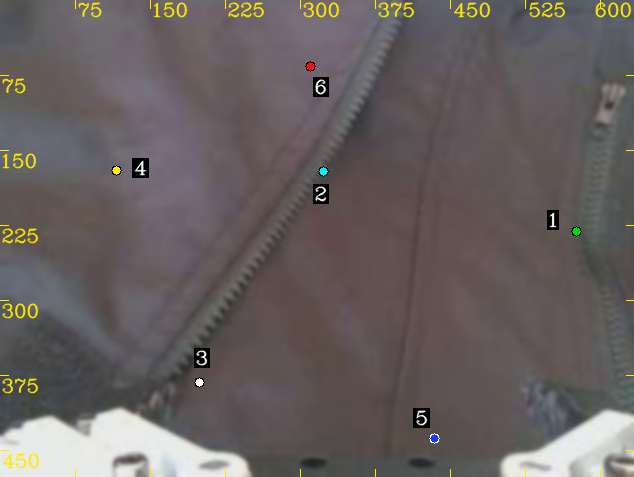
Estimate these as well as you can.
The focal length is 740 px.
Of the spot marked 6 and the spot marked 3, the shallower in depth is the spot marked 3.
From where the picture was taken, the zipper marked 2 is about 27.5 centimeters away.
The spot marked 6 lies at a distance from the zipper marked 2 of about 4.6 centimeters.
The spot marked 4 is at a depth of 24.8 centimeters.
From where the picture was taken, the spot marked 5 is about 24.1 centimeters away.
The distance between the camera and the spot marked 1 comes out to 29.9 centimeters.
